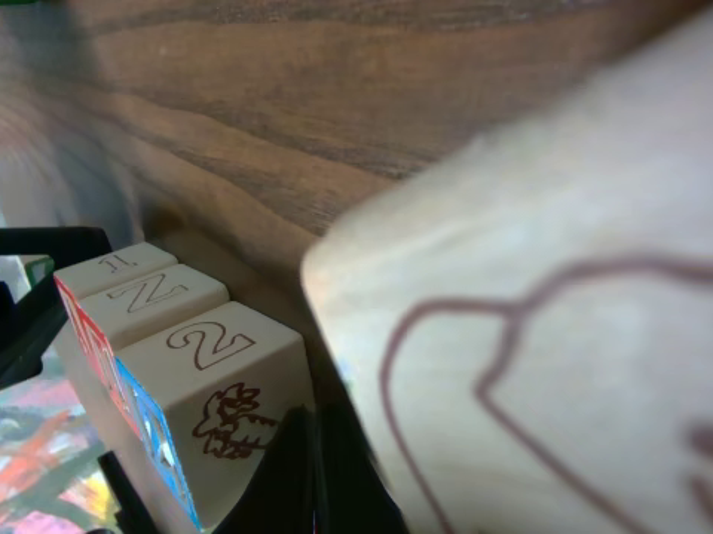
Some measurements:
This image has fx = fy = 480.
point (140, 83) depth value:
11.2 cm.
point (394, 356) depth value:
7.1 cm.
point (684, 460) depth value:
4.5 cm.
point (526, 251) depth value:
5.0 cm.
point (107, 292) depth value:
11.9 cm.
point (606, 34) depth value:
4.0 cm.
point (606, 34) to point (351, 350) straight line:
5.5 cm.
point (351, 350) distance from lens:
8.0 cm.
